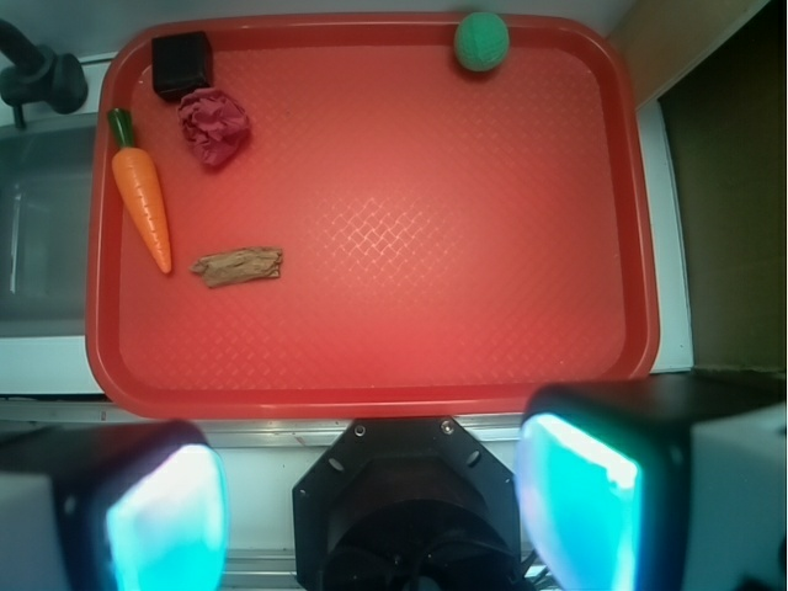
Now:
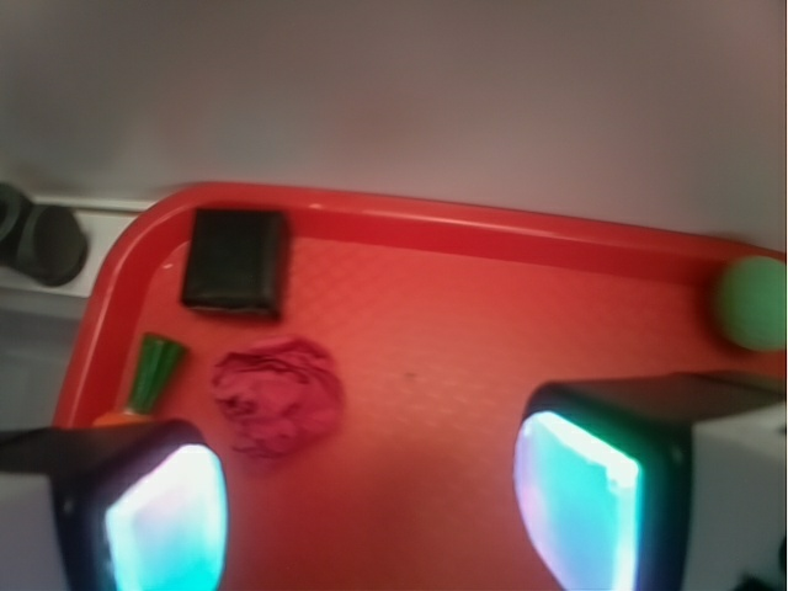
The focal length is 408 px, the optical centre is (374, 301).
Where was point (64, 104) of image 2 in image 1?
out of view
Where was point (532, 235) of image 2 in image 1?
[348, 26]
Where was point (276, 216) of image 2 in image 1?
[200, 33]
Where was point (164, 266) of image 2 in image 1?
[139, 82]
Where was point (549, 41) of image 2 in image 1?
out of view
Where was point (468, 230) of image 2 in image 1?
[311, 29]
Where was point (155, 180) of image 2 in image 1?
[125, 32]
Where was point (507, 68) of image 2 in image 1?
out of view
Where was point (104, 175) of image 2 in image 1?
[93, 35]
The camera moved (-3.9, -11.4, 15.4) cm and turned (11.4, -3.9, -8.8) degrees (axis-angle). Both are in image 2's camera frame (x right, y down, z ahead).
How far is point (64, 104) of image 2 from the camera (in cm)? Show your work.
In image 1: out of view, so can't triangulate
Depth by eye ≈ 14.9 cm
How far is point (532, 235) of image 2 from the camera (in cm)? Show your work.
In image 1: (348, 26)
Lens distortion: too large to triangulate
Depth by eye ≈ 17.3 cm
